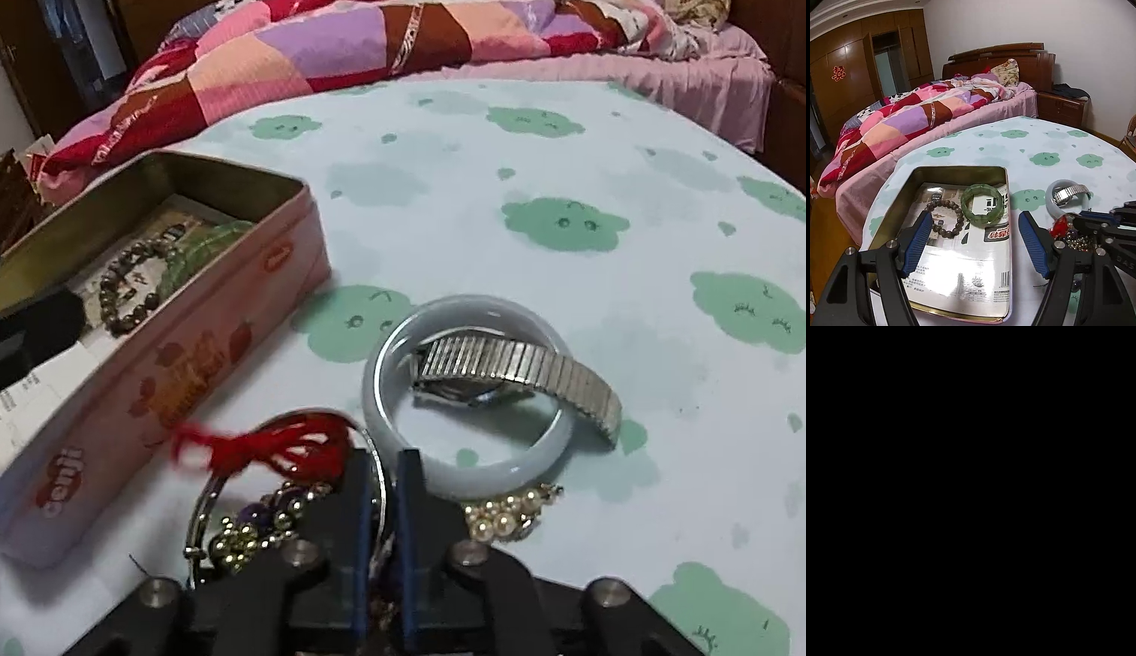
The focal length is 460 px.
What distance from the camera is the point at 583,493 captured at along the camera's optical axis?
0.13 m

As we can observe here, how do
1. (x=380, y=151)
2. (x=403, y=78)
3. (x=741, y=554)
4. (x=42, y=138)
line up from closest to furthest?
(x=741, y=554)
(x=380, y=151)
(x=403, y=78)
(x=42, y=138)

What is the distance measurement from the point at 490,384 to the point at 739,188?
0.23 metres

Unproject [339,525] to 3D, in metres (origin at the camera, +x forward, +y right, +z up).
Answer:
(0.085, -0.012, -0.039)

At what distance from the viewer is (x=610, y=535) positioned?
121 mm

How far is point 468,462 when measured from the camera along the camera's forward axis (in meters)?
0.15

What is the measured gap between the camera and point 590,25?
2.975 ft

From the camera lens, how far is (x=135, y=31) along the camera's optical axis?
7.401ft

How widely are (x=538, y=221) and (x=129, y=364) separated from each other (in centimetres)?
19.6

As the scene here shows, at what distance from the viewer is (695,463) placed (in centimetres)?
13.0

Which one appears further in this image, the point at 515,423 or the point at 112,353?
the point at 515,423

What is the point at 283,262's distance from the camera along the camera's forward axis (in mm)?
186

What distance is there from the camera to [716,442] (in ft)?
0.44

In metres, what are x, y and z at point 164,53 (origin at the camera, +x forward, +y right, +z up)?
(1.139, -0.746, 0.893)

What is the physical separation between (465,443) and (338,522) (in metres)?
0.07

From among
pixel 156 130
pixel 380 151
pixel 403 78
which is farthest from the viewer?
pixel 403 78

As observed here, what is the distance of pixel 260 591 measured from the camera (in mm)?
63

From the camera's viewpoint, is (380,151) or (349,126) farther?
(349,126)

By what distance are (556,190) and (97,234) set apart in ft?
0.91

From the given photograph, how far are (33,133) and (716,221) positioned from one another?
369.3cm

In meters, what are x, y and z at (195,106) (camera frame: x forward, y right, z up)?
(0.732, -0.384, 0.425)

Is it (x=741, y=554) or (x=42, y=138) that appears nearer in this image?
(x=741, y=554)

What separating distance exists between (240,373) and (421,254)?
0.330 feet
